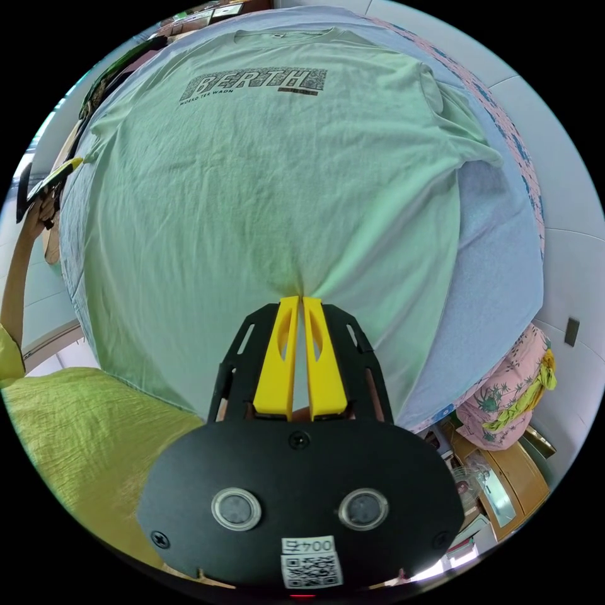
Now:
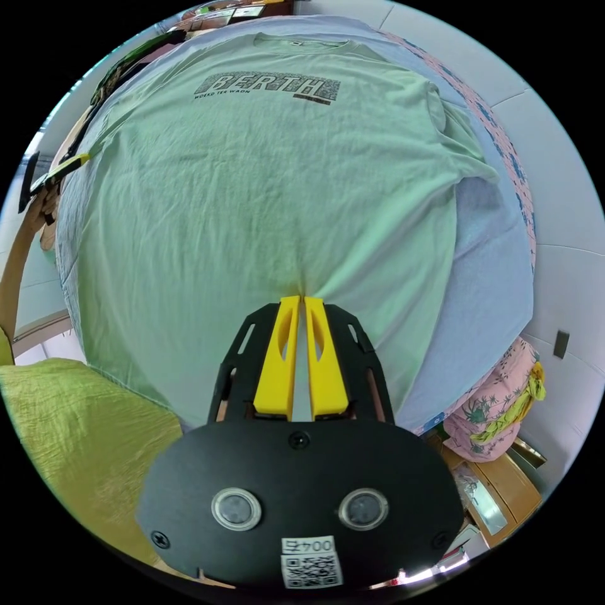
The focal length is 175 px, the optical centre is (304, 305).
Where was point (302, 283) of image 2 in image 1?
[299, 284]
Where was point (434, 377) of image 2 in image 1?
[441, 370]
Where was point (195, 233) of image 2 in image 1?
[191, 241]
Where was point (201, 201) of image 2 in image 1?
[194, 209]
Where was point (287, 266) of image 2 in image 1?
[284, 267]
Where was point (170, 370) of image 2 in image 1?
[180, 372]
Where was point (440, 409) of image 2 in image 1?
[449, 401]
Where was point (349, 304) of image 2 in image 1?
[348, 302]
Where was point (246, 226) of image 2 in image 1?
[239, 230]
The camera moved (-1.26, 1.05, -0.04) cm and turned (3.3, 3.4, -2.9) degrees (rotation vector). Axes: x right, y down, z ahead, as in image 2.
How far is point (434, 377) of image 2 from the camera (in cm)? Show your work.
In image 1: (441, 370)
Lens distortion: too large to triangulate
Depth by eye: about 23.4 cm
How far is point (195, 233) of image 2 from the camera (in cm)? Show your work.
In image 1: (191, 241)
Lens distortion: too large to triangulate
Depth by eye: about 16.5 cm
